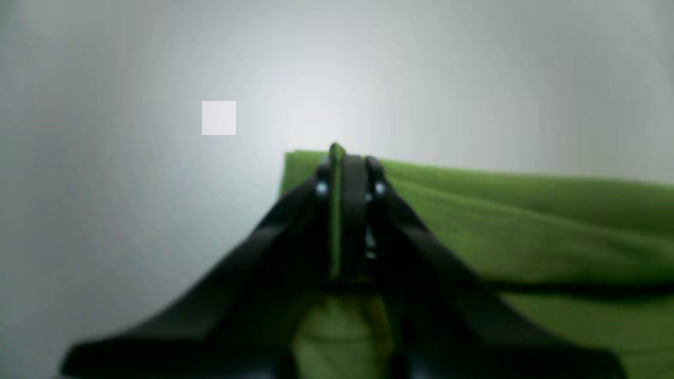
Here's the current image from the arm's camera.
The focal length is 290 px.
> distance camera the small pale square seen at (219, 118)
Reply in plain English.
Depth: 153 millimetres.
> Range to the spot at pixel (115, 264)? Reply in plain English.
It's 129 millimetres away.
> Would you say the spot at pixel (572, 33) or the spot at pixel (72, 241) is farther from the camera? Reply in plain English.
The spot at pixel (572, 33) is further.
